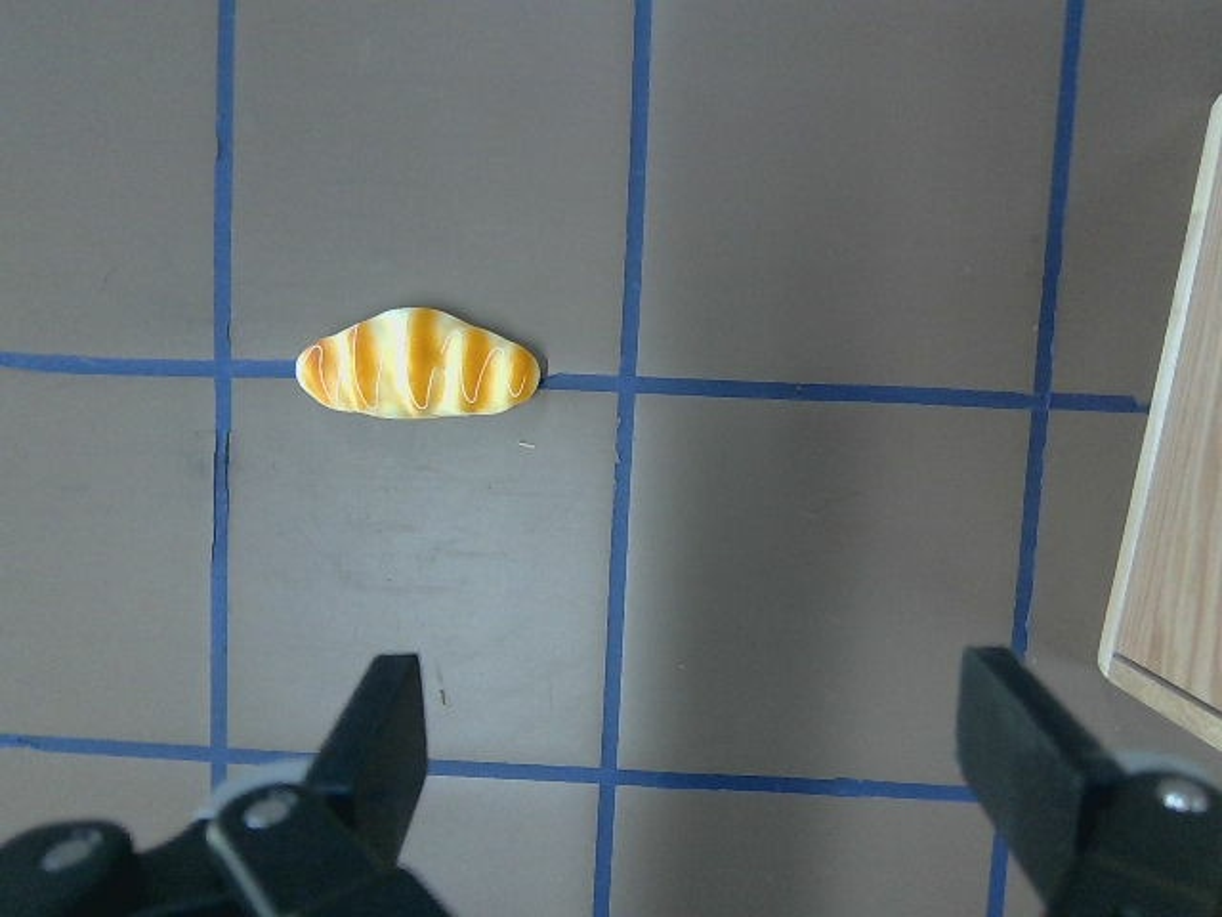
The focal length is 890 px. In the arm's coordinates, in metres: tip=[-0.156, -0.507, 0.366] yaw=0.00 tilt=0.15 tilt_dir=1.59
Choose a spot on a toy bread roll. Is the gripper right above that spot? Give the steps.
Toy bread roll: pixel (419, 365)
Spot straight below the gripper: (664, 487)
Offset right in the picture ≈ -0.128 m
Offset up in the picture ≈ 0.070 m
Picture right, in the arm's axes = (cos(yaw), sin(yaw)) = (cos(0.00), sin(0.00)) = (1.000, 0.000)
Picture up, in the arm's axes = (-sin(yaw), cos(yaw)) = (0.000, 1.000)
Move = offset right · picture right + offset up · picture up = -0.128 · (1.000, 0.000) + 0.070 · (0.000, 1.000) = (-0.128, 0.070) m
New position = tip + move = (-0.156, -0.507) + (-0.128, 0.070) = (-0.284, -0.437) m
Distance to move = √((-0.128)² + 0.070²) = 0.146 m
Lined up (within 0.02 m)? 0.146 ≥ 0.02, so no
